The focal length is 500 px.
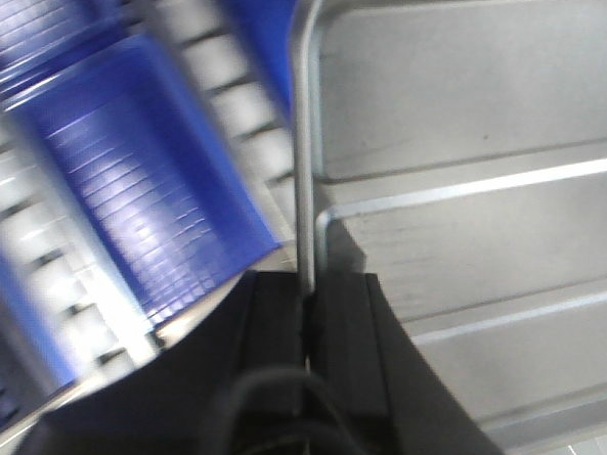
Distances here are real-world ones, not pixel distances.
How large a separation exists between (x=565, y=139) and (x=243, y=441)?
0.125 m

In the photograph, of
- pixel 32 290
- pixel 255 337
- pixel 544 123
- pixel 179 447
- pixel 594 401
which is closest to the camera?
pixel 179 447

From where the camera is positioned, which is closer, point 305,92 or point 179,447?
point 179,447

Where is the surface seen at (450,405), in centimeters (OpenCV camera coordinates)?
(2.1, 2.5, 7.4)

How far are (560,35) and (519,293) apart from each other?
0.246ft

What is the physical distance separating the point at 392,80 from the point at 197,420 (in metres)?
0.095

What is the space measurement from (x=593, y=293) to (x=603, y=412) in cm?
4.3

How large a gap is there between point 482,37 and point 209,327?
0.327 feet

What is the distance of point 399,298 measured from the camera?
14.9 centimetres

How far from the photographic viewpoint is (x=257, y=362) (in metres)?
0.081

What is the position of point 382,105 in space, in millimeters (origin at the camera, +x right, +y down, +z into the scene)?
(20, -31, 128)

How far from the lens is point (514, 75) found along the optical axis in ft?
0.445

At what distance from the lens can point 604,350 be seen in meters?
0.171

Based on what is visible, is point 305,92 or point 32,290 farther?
point 32,290

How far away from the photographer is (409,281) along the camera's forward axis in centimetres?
14.7

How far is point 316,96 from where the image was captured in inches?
4.76

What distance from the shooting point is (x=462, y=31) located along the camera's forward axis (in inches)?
5.01

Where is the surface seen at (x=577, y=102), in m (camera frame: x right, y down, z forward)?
(0.077, -0.035, 0.143)

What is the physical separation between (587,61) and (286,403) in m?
0.127

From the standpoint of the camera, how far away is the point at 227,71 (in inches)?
12.91

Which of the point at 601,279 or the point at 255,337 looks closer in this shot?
the point at 255,337

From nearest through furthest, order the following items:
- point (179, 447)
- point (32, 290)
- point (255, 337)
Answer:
1. point (179, 447)
2. point (255, 337)
3. point (32, 290)

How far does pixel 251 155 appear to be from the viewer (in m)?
0.339
